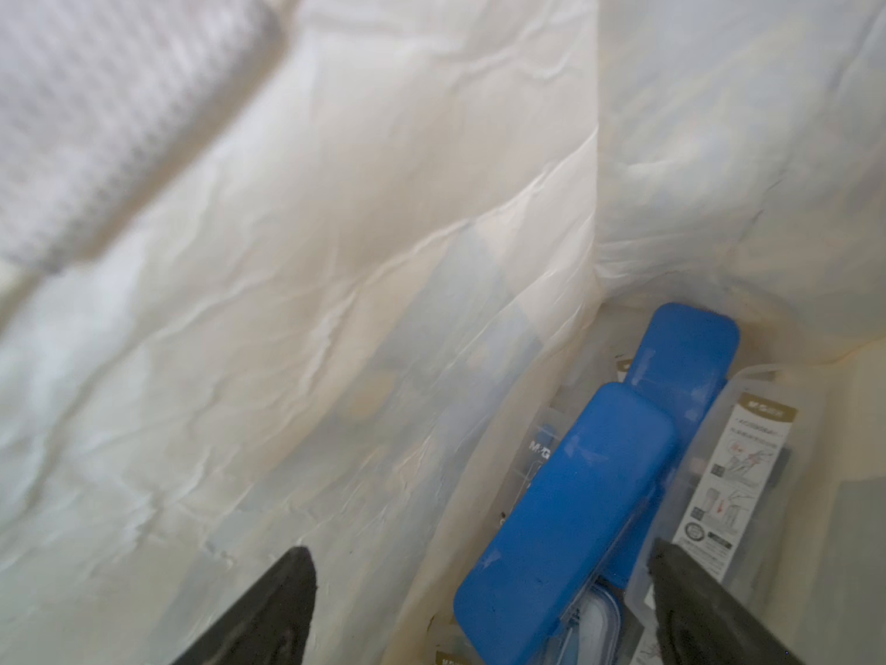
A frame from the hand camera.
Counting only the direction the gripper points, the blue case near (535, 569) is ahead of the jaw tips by 3 inches.
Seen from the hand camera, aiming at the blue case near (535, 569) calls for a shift down.
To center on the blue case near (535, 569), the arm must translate right.
